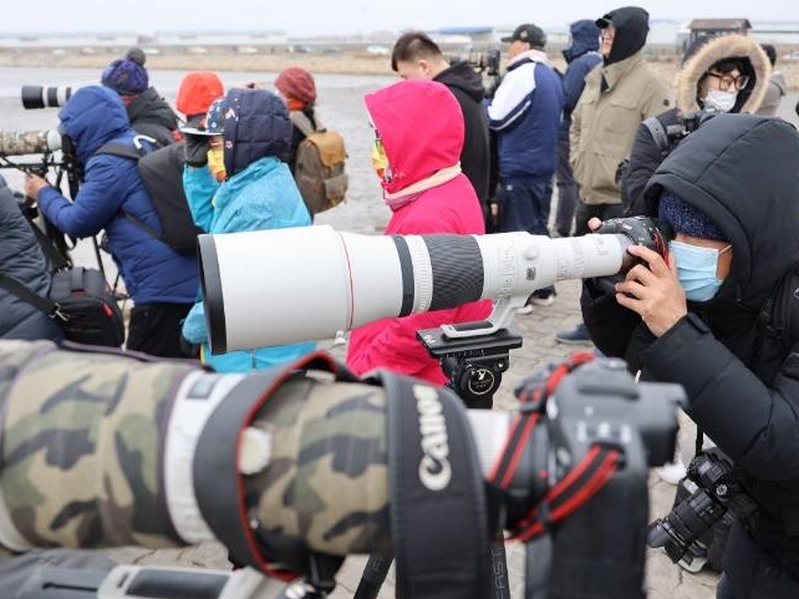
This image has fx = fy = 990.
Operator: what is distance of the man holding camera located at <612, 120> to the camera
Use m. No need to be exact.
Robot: 3.90 metres, roughly.
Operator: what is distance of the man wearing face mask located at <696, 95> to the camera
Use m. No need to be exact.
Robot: 3.32 metres, roughly.
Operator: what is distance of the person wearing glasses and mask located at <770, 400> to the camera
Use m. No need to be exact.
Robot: 1.45 metres, roughly.
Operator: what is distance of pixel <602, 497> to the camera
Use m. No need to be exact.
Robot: 0.90 metres, roughly.
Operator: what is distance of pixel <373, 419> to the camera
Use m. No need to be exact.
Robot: 0.94 metres, roughly.
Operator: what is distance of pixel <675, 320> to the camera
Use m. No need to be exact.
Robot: 1.51 metres, roughly.
